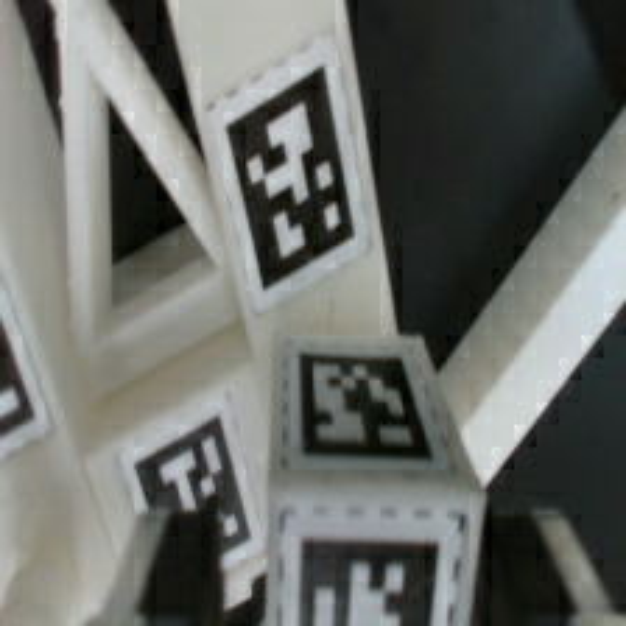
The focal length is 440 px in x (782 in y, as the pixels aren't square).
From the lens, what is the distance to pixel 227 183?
0.10 metres

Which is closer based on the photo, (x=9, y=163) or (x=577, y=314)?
(x=9, y=163)

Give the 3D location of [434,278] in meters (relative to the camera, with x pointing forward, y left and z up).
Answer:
(0.198, -0.053, 0.008)

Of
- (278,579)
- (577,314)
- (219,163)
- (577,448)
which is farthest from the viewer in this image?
(577,448)

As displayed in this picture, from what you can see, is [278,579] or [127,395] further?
[127,395]

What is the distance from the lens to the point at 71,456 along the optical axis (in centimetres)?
10.3

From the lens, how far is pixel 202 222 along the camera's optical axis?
10.5cm

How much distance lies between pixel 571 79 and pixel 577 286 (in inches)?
1.97

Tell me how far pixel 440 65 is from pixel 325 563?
0.14m

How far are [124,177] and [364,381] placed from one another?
13.7cm

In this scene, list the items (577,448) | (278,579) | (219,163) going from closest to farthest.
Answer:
1. (278,579)
2. (219,163)
3. (577,448)

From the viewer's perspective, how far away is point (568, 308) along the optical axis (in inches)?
6.92

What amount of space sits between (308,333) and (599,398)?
7.35 inches

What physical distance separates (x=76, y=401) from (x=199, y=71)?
0.05m

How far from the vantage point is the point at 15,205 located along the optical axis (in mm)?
98

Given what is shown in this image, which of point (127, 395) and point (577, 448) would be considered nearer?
point (127, 395)

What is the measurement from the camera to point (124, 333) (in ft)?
0.36

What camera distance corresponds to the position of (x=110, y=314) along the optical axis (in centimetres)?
11.3

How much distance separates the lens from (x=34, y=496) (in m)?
0.10

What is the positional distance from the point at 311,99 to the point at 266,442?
47mm

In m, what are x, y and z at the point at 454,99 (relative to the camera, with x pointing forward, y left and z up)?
(0.182, -0.056, 0.048)

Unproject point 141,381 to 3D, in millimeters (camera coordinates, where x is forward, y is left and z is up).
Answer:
(110, 44, -10)

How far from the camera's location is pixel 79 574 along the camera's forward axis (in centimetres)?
10.9
